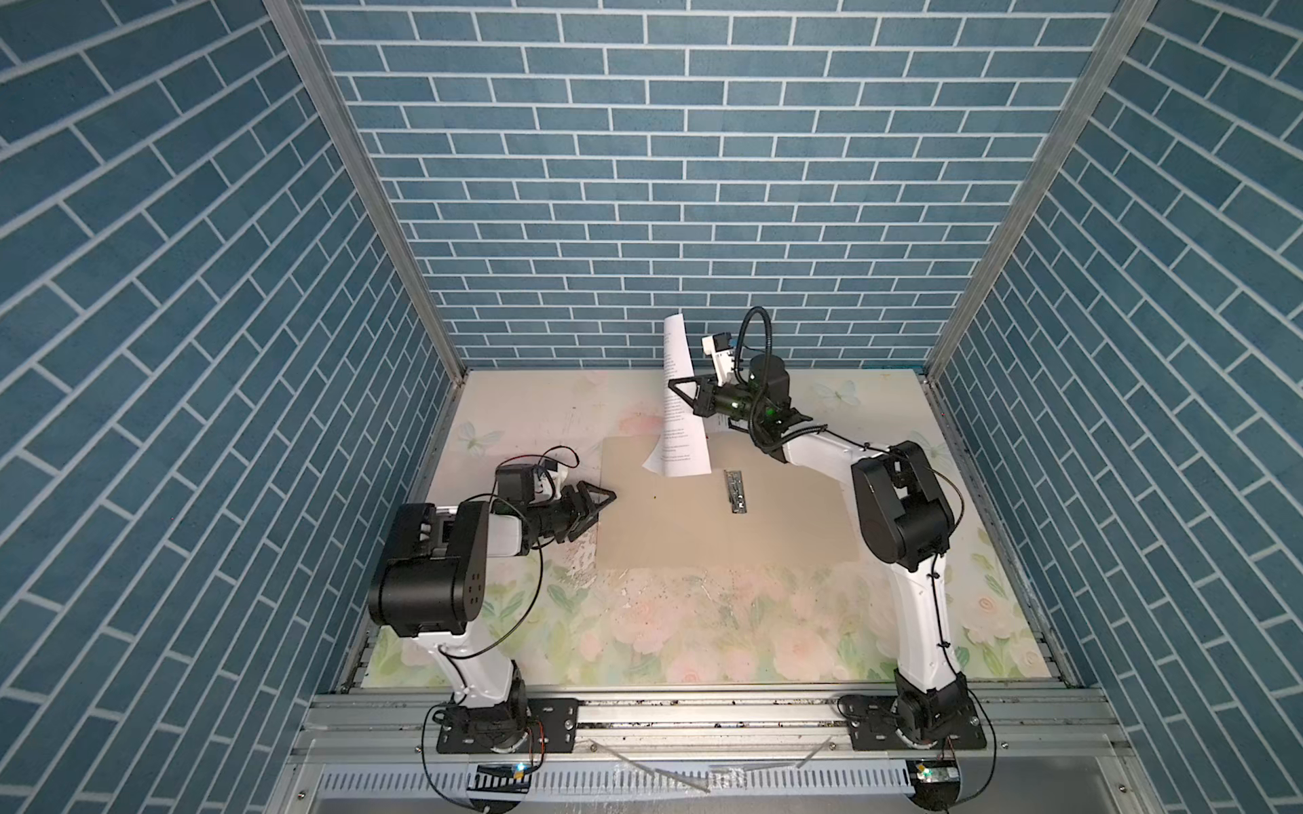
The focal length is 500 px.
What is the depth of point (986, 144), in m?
0.876
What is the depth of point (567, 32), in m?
0.746
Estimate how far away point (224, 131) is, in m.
0.627
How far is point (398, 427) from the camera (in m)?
1.019
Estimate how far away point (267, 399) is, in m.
0.687
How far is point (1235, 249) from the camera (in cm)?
59.6
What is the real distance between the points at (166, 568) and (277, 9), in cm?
75.5
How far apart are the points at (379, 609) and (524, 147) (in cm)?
76.4
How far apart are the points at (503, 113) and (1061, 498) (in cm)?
115.5
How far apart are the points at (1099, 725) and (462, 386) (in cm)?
138.9
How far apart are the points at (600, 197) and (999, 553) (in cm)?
102.4
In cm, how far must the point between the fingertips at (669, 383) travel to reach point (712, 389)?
11.2
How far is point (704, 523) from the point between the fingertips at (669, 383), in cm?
27.4
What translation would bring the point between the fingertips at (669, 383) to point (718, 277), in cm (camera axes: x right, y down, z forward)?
10.3, -23.6, 13.9
